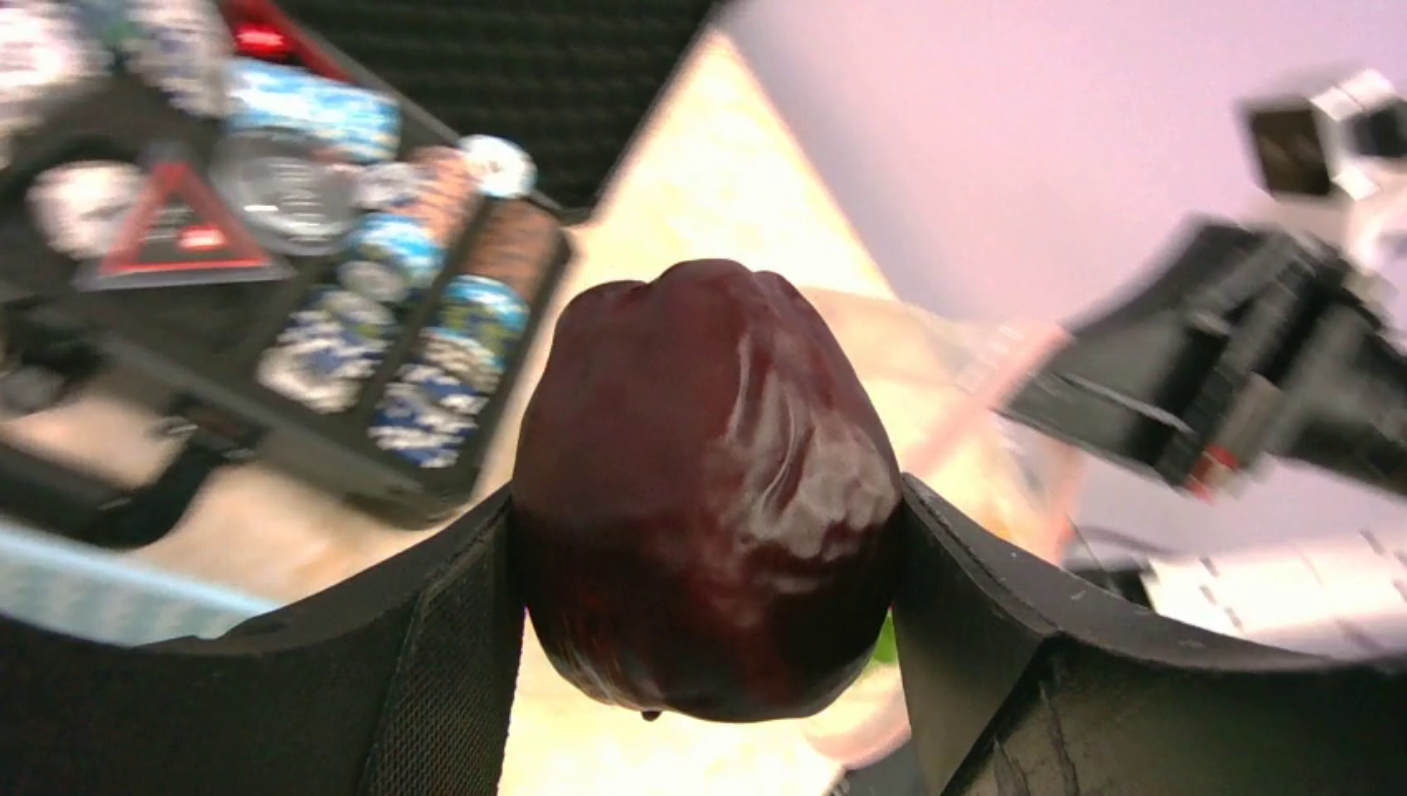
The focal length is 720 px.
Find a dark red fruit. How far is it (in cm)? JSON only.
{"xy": [705, 488], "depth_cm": 10.8}
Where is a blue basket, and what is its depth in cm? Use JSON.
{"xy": [75, 589], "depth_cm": 23.4}
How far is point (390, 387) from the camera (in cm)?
33.5
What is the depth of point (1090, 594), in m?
0.086
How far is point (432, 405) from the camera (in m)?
0.338
